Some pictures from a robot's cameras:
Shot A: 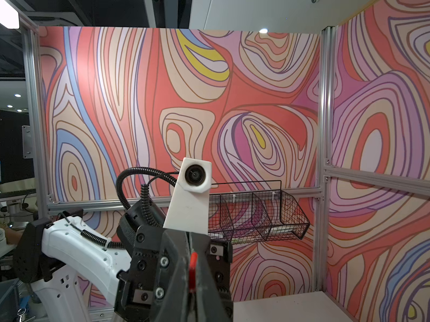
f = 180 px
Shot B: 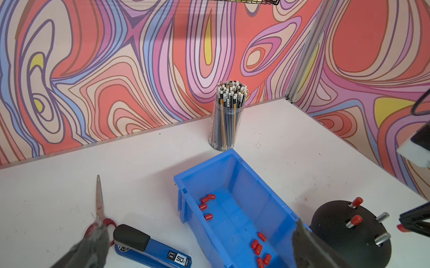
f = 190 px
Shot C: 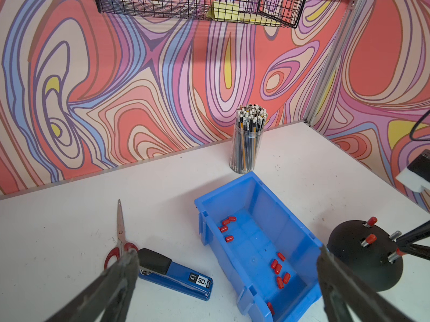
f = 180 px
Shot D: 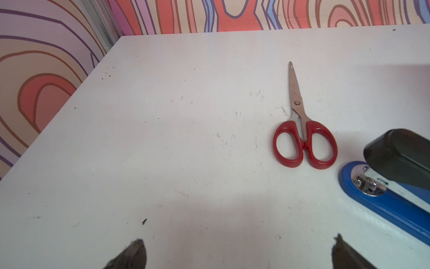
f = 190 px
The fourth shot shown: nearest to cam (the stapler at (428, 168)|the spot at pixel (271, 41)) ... The stapler at (428, 168)
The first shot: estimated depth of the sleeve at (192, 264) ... 9 centimetres
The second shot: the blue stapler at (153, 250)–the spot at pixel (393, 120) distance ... 77 centimetres
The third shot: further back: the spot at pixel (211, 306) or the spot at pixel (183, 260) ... The spot at pixel (183, 260)
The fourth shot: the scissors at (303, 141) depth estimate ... 19 centimetres
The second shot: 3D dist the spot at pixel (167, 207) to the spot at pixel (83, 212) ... 19 centimetres
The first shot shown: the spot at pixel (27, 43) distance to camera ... 48 centimetres
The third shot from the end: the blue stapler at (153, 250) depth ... 32 centimetres
